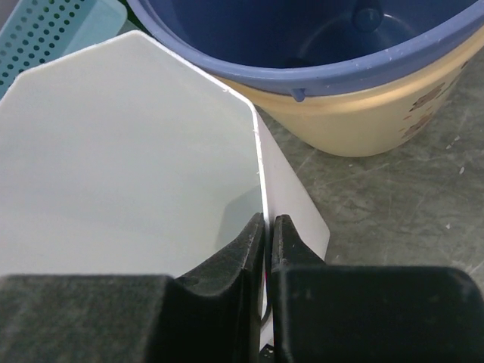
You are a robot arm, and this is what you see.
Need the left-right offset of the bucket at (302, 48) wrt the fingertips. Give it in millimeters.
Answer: The TCP must translate sideways to align with the bucket at (302, 48), by 27 millimeters right.
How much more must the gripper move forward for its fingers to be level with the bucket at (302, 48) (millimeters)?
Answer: In the pointing direction, the distance still to close between the jaws and the bucket at (302, 48) is 324 millimeters.
